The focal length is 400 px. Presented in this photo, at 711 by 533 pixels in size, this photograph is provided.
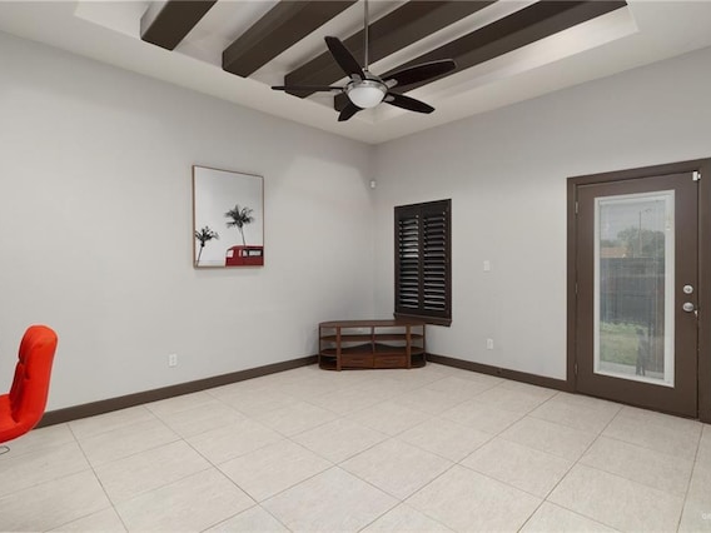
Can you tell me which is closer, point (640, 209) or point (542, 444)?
point (542, 444)

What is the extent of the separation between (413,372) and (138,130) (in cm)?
388

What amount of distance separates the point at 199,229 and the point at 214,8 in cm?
200

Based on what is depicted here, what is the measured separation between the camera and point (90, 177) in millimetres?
3602

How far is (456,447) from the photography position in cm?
288

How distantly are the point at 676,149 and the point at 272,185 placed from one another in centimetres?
406

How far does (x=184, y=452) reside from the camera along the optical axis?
290cm

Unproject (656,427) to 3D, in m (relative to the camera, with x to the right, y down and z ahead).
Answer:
(2.43, 1.30, 3.16)

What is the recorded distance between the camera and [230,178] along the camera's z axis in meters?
4.47

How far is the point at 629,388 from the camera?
3.63m

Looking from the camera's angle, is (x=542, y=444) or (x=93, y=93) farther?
(x=93, y=93)

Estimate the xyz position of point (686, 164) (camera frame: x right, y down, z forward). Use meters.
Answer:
(2.79, -0.86, 3.28)

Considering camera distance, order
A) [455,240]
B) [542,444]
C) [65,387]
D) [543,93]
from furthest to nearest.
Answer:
[455,240], [543,93], [65,387], [542,444]

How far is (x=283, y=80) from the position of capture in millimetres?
4221

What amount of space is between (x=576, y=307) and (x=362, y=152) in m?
3.59

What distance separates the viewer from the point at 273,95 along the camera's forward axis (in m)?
4.32

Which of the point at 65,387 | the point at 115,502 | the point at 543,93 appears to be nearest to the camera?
the point at 115,502

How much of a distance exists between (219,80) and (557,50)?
10.3 ft

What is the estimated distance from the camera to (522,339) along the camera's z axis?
439 centimetres

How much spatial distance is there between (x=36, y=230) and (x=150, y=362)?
4.81ft

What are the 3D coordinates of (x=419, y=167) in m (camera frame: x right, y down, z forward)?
(0.88, -1.35, 5.45)

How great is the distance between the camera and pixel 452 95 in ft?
13.9
